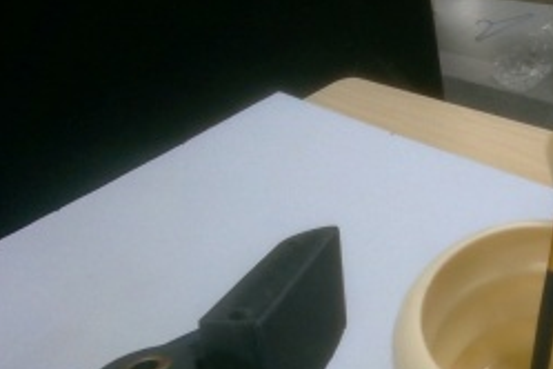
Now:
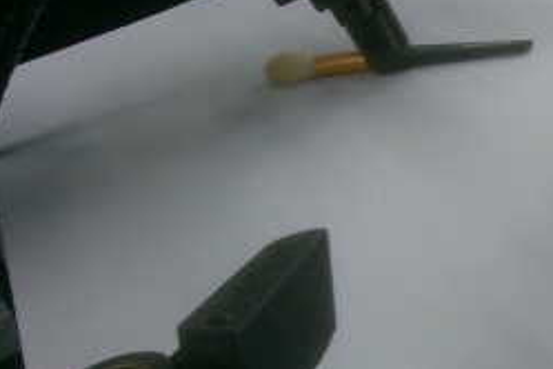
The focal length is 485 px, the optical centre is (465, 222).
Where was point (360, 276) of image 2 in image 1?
out of view
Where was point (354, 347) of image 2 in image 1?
out of view
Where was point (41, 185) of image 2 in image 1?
out of view
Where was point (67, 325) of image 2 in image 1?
out of view
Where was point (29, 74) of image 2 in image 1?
out of view
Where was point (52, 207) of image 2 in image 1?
out of view
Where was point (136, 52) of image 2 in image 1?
out of view
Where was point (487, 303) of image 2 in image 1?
out of view
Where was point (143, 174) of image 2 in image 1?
out of view
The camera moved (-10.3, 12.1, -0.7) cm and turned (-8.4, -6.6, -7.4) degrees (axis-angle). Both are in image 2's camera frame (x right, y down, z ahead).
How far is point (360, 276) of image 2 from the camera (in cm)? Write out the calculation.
Match in image 1: out of view, so can't triangulate
Depth ≈ 21.4 cm
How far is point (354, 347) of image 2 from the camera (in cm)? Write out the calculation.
Match in image 1: out of view, so can't triangulate
Depth ≈ 19.1 cm
